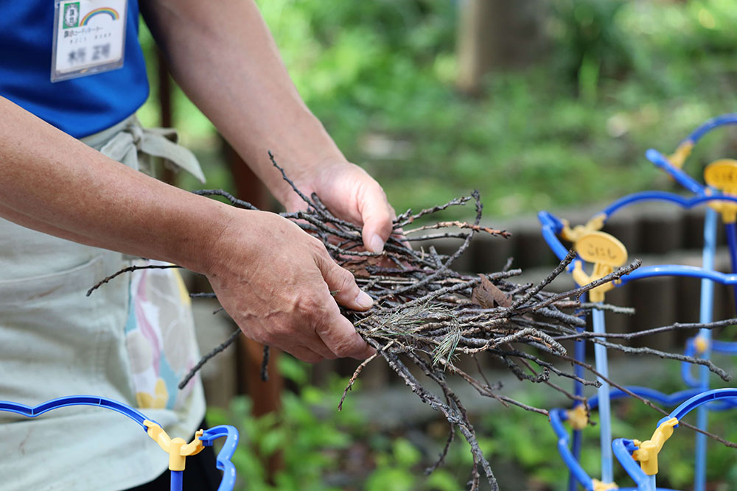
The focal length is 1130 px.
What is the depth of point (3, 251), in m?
1.12
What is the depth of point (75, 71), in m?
1.16
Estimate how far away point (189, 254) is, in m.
1.05
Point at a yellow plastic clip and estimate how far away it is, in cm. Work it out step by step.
Position in the image: (601, 260)
Edge pixels: (592, 301), (603, 232)
Size in the image = sqrt((603 - 592)^2 + (301 - 232)^2) = 70 px
Physical size: about 7.5 cm
Distance from the camera = focal length * physical size / size in the image = 1130 * 7.5 / 70 = 121.1 cm
